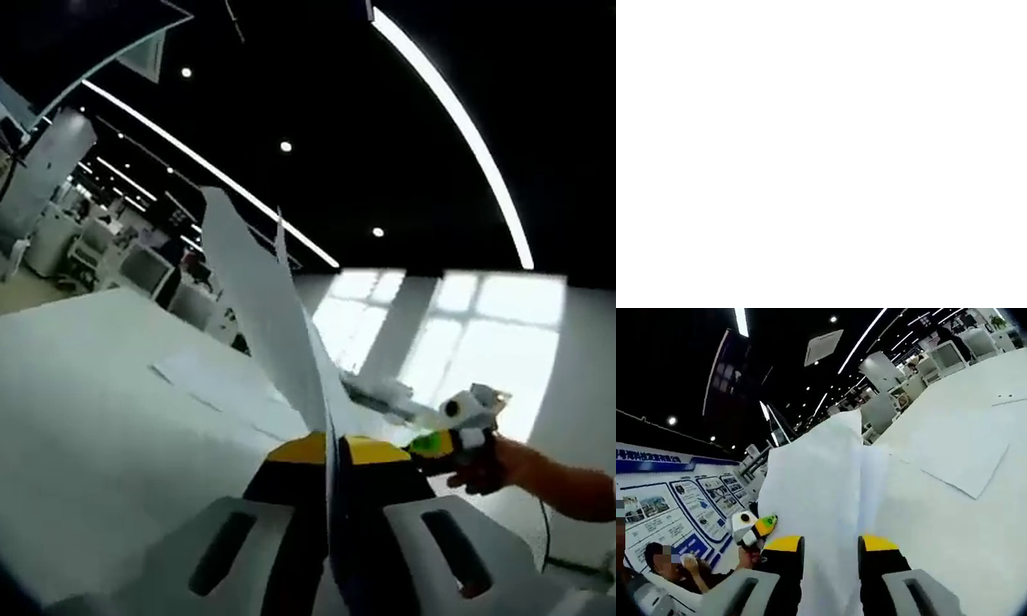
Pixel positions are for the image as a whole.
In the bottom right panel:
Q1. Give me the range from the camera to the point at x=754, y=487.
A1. 4.03 m.

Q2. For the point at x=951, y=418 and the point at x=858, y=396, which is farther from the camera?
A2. The point at x=858, y=396.

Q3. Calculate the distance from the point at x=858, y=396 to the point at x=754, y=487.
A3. 4.35 m.

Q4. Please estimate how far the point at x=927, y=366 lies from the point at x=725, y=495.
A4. 5.03 m.

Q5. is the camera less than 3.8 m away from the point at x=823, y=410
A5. No.

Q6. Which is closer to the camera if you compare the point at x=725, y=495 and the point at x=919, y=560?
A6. The point at x=919, y=560.

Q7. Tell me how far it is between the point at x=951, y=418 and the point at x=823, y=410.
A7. 5.63 m.

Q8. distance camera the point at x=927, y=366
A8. 2.11 m.

